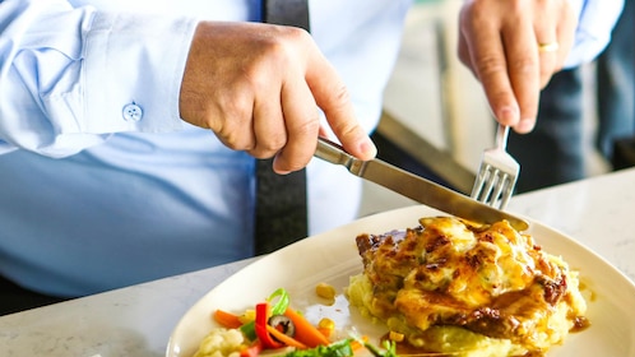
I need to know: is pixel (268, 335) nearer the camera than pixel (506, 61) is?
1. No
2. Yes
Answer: 2
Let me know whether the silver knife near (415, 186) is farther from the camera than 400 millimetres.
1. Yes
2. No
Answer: 1
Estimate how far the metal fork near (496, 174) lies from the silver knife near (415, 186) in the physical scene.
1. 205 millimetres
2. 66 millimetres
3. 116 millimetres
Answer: 2
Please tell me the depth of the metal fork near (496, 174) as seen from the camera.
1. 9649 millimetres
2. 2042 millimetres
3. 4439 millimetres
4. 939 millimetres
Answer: 4
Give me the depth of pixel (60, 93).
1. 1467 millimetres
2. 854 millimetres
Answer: 2
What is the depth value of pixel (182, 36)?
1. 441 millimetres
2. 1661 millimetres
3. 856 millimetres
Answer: 3
